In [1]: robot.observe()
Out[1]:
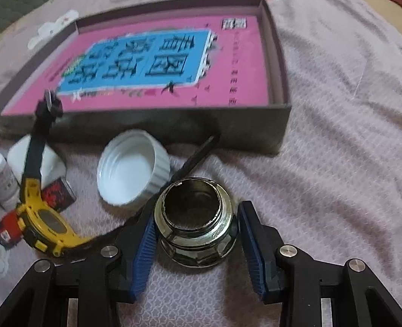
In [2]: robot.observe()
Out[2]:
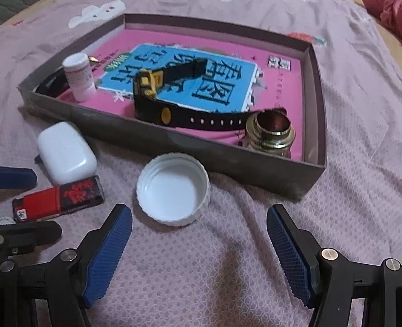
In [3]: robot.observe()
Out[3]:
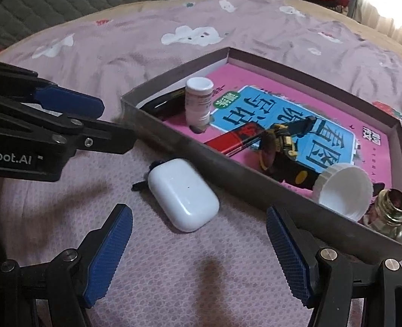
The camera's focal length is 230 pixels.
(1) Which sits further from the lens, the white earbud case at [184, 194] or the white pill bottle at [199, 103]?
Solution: white pill bottle
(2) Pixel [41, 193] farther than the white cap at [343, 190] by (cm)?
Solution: 2.7
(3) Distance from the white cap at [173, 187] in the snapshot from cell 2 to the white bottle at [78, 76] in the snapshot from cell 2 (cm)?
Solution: 14.0
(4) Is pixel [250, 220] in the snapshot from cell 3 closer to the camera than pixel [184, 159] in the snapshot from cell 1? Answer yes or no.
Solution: no
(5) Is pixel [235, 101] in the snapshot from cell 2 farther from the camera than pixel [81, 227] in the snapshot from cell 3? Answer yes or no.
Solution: yes
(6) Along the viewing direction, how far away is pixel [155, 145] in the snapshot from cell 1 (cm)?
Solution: 13.7
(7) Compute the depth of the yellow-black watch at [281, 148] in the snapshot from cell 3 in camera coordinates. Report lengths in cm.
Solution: 17.0
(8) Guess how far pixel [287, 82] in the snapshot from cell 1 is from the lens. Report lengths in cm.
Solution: 13.1
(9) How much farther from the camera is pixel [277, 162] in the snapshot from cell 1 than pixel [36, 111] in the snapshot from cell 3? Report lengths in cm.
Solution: 5.4
